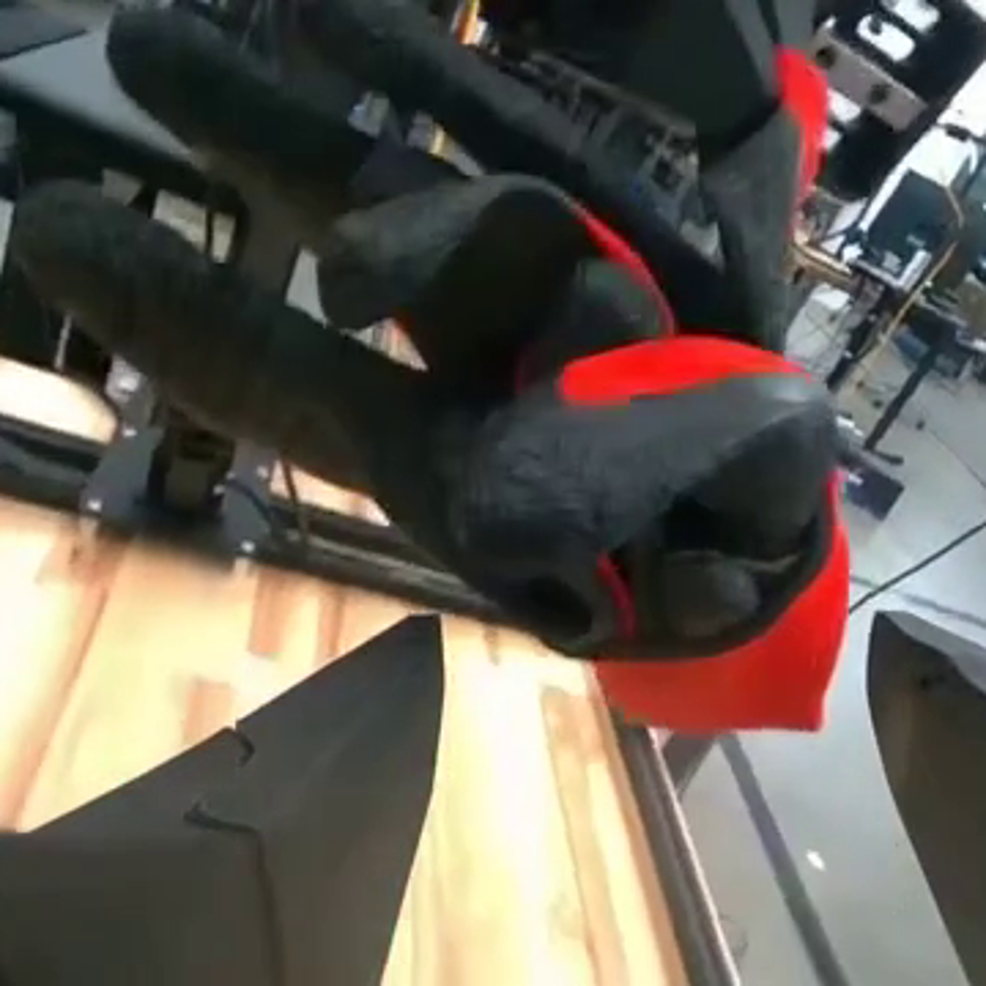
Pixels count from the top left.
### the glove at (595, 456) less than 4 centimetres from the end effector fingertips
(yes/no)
yes

